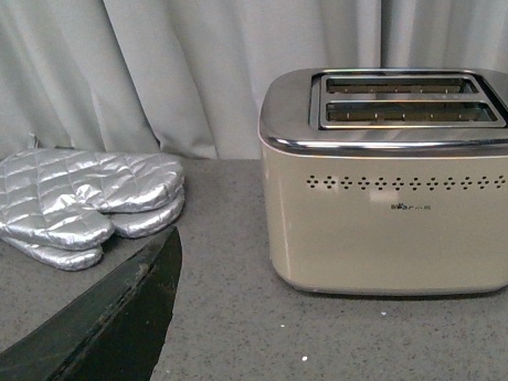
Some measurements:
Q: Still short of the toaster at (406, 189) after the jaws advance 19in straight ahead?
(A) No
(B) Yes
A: A
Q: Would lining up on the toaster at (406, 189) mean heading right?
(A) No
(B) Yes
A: B
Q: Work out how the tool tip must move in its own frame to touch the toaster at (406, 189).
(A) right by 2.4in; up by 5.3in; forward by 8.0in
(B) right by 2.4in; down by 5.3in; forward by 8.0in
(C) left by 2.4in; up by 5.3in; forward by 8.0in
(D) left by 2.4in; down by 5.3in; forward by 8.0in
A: B
